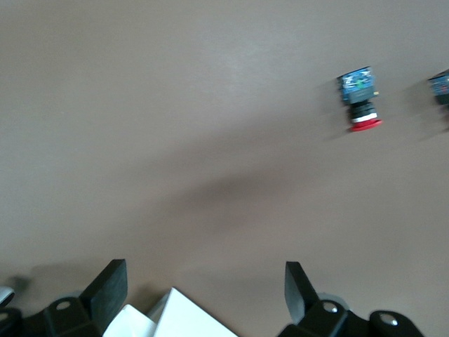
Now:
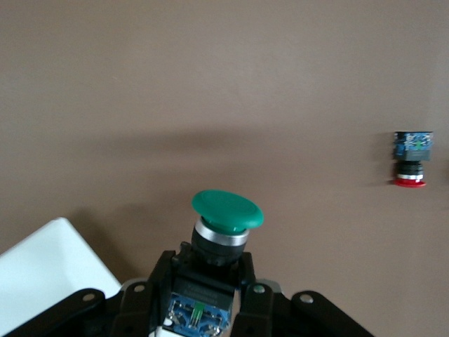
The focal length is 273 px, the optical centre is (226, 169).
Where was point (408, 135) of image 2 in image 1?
[345, 77]
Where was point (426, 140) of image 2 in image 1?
[366, 77]
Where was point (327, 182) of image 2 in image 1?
[285, 148]
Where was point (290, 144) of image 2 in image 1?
[236, 123]
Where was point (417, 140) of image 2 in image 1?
[357, 79]
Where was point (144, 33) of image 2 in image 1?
[74, 68]
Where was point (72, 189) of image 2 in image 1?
[65, 221]
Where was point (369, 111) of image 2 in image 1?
[302, 67]
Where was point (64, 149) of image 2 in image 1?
[47, 188]
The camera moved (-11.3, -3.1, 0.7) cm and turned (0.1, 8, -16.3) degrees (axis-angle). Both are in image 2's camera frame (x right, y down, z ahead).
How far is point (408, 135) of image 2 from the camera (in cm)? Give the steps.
In image 1: (345, 77)
Lens distortion: small
Without the rotation = (345, 77) rotated by (-0.1, -8, 16.3) degrees = (322, 112)
Shift in x = 322 - 408 = -86 px
Pixels from centre = 322 - 226 = 96 px
Depth = (focal length * move right - pixels from centre * move ahead) / shift = (273 * (-11.3) - 96 * 0.7) / (-86) = (-3084.9 - 67.2) / (-86) = -3152.1 / (-86) = 36.7 cm
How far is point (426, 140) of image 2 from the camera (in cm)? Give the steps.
In image 1: (366, 77)
Lens distortion: small
Without the rotation = (366, 77) rotated by (-0.1, -8, 16.3) degrees = (340, 118)
Shift in x = 340 - 426 = -86 px
Pixels from centre = 340 - 226 = 114 px
Depth = (focal length * move right - pixels from centre * move ahead) / shift = (273 * (-11.3) - 114 * 0.7) / (-86) = (-3084.9 - 79.8) / (-86) = -3164.7 / (-86) = 36.8 cm
